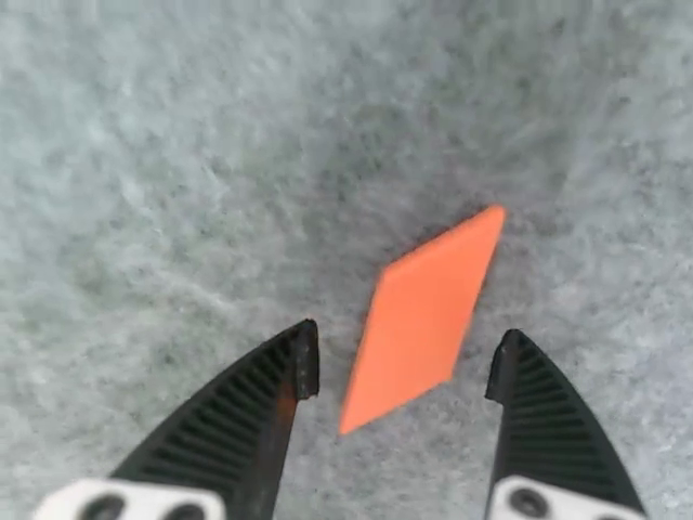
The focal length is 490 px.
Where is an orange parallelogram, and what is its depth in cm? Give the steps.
Location: (422, 314)
Edges: (371, 303), (465, 334)
Size in pixels = sqrt((465 - 371)^2 + (334 - 303)^2) = 99 px
Physical size ≈ 2.7 cm
Distance from the camera = focal length * physical size / size in pixels = 490 * 2.7 / 99 = 13.4 cm
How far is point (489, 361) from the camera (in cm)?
14.3
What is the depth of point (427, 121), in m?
0.125
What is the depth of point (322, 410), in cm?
14.6
